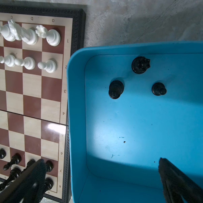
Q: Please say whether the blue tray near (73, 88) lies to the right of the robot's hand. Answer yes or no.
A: No
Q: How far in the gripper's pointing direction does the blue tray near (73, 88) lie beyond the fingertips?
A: 5.4 centimetres
